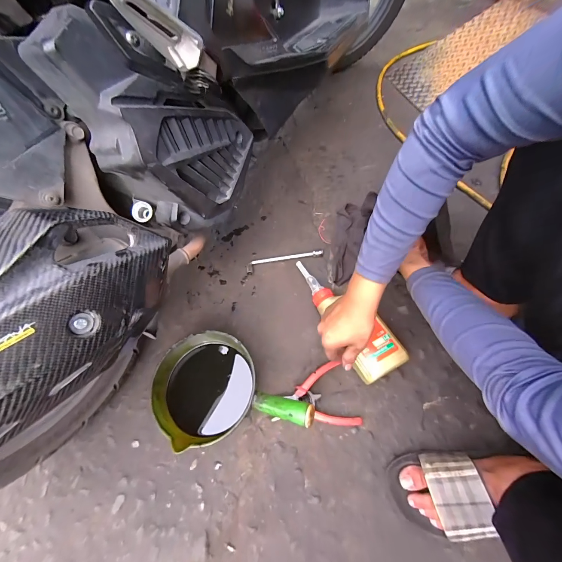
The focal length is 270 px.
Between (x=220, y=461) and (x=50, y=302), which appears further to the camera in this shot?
(x=220, y=461)

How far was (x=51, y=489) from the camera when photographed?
1.559ft

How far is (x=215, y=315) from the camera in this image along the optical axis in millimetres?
615

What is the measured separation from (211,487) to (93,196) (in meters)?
0.497

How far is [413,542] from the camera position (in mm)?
435

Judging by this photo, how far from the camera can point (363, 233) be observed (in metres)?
0.635

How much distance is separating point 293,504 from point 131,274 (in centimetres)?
45.7

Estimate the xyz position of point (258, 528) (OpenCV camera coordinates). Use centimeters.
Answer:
(-3.7, 40.3, 44.7)

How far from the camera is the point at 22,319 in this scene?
208mm

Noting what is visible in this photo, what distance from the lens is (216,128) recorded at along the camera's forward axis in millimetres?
398

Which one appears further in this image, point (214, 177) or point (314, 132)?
point (314, 132)

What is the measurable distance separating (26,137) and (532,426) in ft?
1.840

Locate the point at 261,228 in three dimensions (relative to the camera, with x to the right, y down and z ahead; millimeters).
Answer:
(-53, -143, 732)

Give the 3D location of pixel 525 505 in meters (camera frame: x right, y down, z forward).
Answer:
(0.297, 0.272, 0.338)

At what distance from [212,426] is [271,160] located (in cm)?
75.6

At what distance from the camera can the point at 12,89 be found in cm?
25.9

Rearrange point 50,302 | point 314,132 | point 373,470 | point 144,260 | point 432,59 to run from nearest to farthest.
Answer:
point 50,302
point 144,260
point 373,470
point 314,132
point 432,59

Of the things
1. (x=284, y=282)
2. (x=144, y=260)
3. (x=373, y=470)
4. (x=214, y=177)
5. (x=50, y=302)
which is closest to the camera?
(x=50, y=302)

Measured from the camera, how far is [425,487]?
43.3cm

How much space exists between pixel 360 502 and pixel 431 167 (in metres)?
0.523

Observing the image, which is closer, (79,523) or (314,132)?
(79,523)

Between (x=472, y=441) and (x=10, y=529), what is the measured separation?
811 millimetres

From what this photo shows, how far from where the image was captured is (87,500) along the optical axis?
0.463 m
